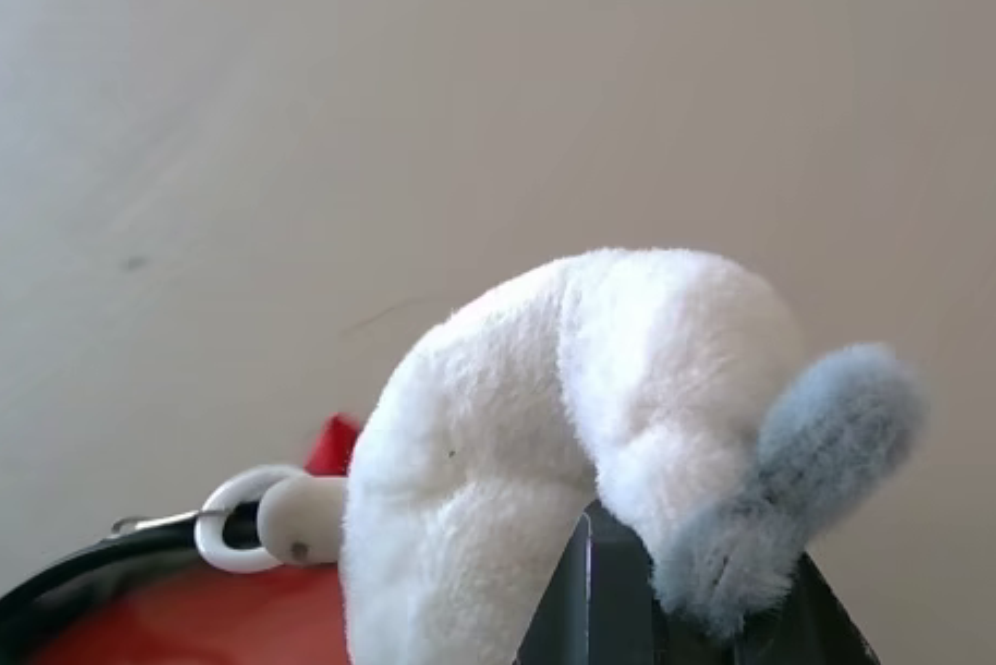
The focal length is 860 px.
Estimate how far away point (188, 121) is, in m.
0.304
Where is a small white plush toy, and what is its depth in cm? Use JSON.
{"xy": [644, 378], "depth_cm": 10.5}
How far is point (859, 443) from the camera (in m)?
0.092
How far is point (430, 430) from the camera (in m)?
0.126
